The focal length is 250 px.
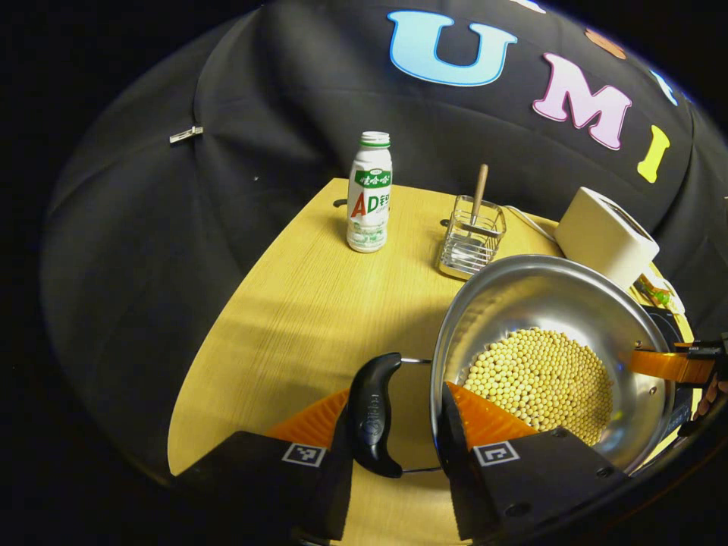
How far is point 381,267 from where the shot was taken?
359 millimetres

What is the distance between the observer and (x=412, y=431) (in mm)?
181

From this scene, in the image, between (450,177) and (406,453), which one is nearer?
(406,453)

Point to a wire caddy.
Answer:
[471,238]

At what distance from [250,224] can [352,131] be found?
0.408 meters

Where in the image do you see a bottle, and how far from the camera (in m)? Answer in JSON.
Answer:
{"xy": [368, 193], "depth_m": 0.302}

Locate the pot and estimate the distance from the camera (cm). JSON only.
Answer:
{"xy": [547, 302], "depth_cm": 19.4}

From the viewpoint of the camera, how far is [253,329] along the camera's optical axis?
0.852 ft

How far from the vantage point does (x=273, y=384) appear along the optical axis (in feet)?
0.694

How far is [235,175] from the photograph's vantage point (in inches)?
22.44

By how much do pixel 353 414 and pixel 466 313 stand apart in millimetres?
108

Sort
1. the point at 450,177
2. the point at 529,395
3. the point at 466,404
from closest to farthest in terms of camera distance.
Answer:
the point at 466,404 → the point at 529,395 → the point at 450,177

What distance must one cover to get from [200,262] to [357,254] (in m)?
0.466

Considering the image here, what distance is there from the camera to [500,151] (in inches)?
21.05

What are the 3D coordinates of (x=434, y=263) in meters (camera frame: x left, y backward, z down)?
(-0.109, -0.375, -0.017)

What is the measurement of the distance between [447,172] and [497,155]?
0.166 m

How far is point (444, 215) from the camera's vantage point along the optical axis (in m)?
0.502

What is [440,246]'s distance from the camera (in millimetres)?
410

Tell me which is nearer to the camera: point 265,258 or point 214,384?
point 214,384

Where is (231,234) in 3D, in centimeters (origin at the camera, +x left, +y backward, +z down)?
(38.1, -61.8, -12.2)
